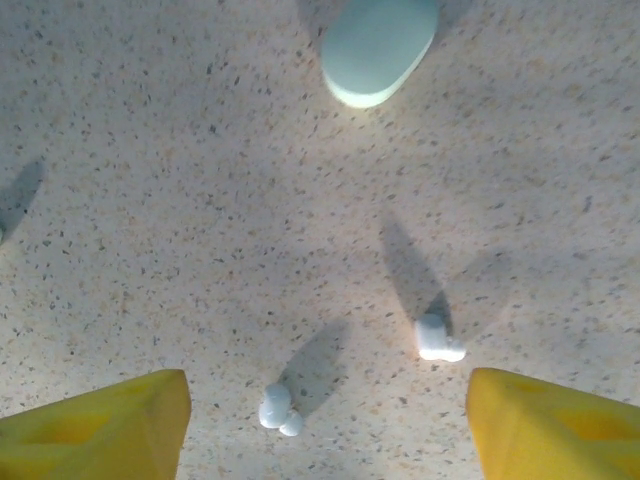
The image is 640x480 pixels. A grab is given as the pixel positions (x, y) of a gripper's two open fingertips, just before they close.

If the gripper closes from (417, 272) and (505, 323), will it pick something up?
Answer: No

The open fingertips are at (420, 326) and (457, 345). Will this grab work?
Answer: No

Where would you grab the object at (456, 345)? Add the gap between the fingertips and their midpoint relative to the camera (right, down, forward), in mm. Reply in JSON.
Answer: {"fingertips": [[403, 366], [463, 311]], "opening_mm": 40, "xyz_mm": [55, 47, 192]}

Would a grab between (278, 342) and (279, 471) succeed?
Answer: Yes

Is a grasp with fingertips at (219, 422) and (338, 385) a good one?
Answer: Yes

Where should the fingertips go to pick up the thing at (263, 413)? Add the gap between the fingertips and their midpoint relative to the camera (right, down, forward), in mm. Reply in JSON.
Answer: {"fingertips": [[240, 405], [312, 409]], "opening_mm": 37, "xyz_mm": [-23, 83, 199]}

